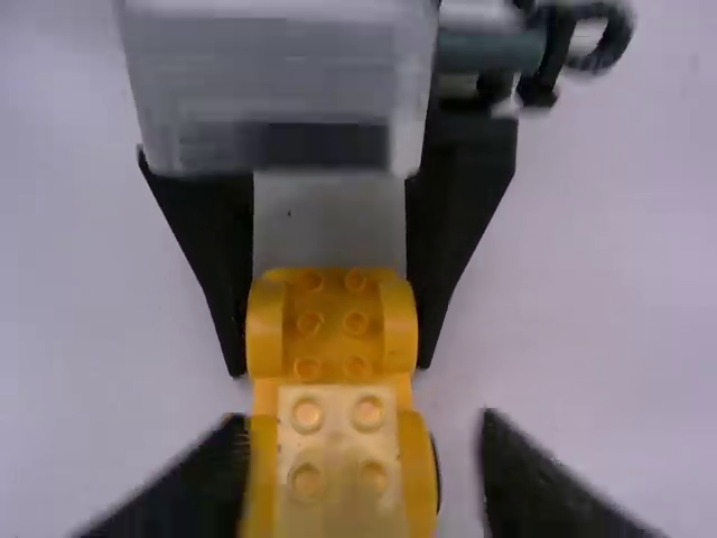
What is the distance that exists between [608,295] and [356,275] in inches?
4.61

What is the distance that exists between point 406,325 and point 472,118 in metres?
0.066

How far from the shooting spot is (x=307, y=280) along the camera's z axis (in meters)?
0.156

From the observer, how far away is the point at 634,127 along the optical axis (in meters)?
0.250

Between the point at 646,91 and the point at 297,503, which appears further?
the point at 646,91

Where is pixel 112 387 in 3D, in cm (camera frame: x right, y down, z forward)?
(-8.9, 4.1, 15.6)

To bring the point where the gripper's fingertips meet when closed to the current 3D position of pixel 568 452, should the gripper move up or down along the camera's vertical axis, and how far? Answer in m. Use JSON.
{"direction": "down", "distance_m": 0.030}

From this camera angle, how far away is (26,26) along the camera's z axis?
24.7 centimetres

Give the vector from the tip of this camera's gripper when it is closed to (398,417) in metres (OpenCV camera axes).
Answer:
(0.010, 0.005, 0.027)

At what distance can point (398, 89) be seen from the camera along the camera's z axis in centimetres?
6.1

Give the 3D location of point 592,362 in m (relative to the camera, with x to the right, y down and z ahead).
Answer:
(0.094, 0.036, 0.176)

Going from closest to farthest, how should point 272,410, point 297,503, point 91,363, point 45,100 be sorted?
point 297,503, point 272,410, point 91,363, point 45,100

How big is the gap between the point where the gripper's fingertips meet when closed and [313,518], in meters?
0.029

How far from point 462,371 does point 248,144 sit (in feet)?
0.435

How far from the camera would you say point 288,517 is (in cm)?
10.5

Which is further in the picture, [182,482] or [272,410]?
[272,410]

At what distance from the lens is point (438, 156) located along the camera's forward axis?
12.9 centimetres

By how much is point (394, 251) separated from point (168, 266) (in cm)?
9.6

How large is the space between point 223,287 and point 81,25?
223mm

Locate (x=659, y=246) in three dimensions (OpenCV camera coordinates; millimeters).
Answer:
(144, -14, 209)

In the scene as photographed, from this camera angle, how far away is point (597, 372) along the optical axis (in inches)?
6.87

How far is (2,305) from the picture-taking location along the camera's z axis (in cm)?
16.7

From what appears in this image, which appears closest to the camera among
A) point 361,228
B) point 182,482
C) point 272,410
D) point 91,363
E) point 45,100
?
point 182,482

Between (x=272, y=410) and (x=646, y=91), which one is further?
(x=646, y=91)

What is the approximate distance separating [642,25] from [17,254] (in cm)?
39.7

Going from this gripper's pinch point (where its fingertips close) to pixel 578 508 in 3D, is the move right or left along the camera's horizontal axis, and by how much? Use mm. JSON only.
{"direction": "right", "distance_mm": 30}

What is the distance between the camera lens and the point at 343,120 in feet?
0.206
